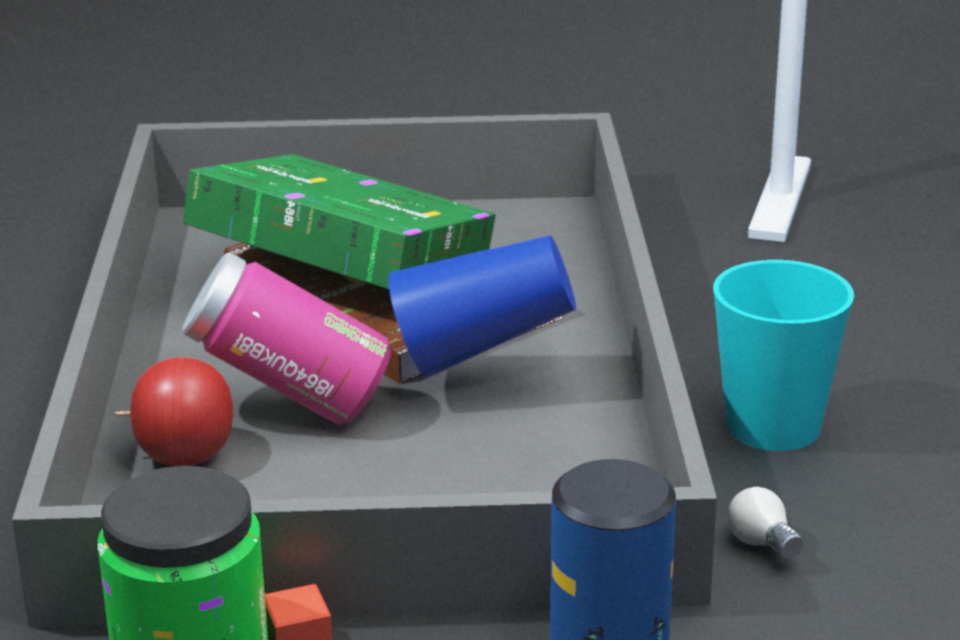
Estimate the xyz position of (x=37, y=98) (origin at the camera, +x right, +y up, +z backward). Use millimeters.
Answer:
(-437, 219, -1863)

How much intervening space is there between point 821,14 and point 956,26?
5.70 inches

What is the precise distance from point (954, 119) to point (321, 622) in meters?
0.98

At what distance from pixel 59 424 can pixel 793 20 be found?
2.323 ft

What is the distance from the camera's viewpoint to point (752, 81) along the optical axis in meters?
1.89

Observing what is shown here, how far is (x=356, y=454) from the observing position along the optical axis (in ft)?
4.14

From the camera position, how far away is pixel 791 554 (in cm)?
113.7

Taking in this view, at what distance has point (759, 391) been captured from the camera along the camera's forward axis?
124.3 centimetres

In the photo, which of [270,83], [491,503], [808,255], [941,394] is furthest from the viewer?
[270,83]

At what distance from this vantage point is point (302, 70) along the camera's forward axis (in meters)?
1.93

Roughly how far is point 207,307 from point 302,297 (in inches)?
2.57

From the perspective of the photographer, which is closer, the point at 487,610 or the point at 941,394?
the point at 487,610

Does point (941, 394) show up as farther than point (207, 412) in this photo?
Yes

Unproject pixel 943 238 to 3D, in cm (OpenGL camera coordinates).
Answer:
(38.3, 6.7, -155.8)

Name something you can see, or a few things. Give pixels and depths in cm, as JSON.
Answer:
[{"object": "bulb", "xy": [763, 522], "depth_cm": 114.5}]

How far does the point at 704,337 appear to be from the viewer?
1.41m

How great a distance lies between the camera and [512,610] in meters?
1.11

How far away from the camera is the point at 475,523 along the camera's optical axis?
42.56 inches
